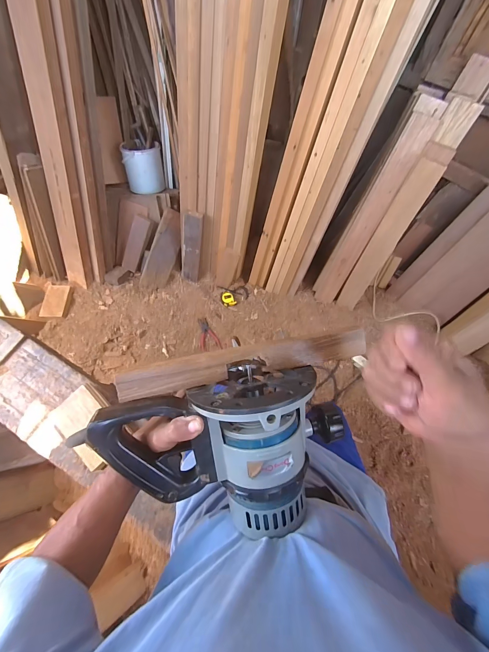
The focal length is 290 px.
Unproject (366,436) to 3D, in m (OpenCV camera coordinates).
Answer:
(0.521, 0.474, 1.221)

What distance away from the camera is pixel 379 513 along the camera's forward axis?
50.9 centimetres

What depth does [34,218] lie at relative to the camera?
1.20 metres

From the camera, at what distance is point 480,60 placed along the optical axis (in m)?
0.85

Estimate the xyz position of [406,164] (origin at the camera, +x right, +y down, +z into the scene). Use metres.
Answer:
(0.538, -0.535, 0.948)

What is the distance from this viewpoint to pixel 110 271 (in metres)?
1.38

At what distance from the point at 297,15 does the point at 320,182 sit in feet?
1.90

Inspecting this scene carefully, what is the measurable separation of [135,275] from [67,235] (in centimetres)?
31.9

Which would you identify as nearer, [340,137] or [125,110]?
[340,137]

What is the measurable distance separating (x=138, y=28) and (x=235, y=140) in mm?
681

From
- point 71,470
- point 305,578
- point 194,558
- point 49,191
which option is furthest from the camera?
point 49,191

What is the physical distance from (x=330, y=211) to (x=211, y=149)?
1.572ft

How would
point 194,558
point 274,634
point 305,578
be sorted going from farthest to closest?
point 194,558
point 305,578
point 274,634

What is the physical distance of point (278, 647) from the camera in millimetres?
205

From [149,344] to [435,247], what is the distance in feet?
4.45

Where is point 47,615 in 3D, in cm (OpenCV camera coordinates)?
(-17.0, 24.9, 24.6)

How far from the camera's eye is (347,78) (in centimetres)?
77.7

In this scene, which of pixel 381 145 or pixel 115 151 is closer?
pixel 381 145

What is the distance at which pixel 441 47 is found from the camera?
34.65 inches

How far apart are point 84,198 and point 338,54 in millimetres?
984

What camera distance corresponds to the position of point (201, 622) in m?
0.23

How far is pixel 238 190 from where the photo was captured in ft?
3.53

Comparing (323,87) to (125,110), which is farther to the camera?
(125,110)
